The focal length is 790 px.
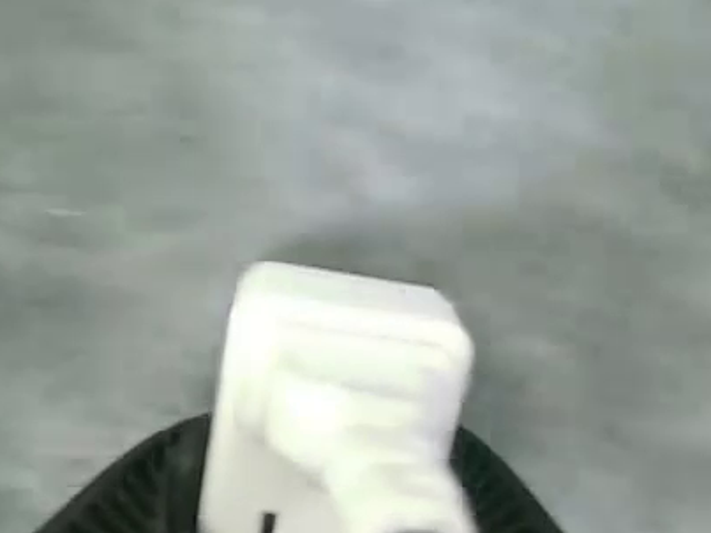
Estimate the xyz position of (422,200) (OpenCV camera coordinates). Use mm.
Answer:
(9, -9, 108)

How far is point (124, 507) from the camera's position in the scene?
99 mm

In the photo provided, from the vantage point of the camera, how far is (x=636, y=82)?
0.339ft

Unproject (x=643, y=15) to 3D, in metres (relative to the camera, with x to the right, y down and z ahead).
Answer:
(0.035, -0.031, 0.101)

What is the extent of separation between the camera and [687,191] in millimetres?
108

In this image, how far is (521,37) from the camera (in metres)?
0.102

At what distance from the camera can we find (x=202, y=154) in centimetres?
10.6

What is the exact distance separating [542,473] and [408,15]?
0.070 metres

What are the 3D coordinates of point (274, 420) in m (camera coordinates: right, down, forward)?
(-0.010, 0.019, 0.097)

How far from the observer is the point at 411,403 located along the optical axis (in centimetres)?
9.7

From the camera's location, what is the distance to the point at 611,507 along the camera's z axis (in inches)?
4.88

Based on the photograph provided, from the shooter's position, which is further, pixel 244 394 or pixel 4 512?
pixel 4 512

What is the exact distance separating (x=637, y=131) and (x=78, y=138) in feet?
0.239

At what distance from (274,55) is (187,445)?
0.055 metres

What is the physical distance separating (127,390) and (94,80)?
45mm

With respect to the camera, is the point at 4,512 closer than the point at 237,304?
No

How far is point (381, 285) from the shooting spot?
10.7cm

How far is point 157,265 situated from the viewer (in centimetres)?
11.1

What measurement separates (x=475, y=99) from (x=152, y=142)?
4.2 centimetres

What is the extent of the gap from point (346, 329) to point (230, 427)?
0.021 metres
